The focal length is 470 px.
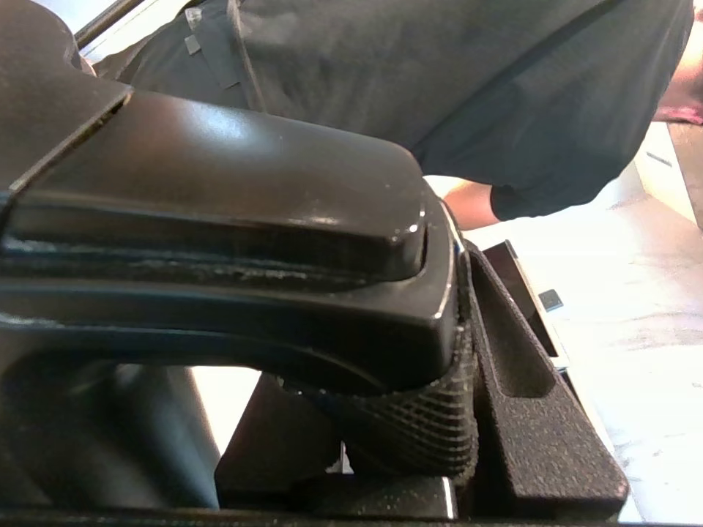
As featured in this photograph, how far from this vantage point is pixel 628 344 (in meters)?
1.02

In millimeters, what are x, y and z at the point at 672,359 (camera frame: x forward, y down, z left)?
(929, 194, -646)

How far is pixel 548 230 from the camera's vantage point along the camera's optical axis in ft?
5.30

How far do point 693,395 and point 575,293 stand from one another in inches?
17.56

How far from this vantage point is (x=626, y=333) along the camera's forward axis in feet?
3.45

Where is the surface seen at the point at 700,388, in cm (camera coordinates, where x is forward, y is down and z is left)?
(84.9, 23.0, -64.2)

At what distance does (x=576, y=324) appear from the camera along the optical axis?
1.16 m

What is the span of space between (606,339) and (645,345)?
0.09 m

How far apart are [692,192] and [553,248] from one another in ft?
1.54

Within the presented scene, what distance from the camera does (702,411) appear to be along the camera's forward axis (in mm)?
812

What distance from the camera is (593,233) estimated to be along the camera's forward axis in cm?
145.1

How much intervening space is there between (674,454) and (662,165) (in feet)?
2.36

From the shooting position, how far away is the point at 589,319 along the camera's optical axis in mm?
1149

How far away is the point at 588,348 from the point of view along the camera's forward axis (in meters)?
1.07

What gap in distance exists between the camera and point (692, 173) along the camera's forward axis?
3.361 feet

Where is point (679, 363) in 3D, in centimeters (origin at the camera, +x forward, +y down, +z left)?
(91.5, 19.8, -65.1)
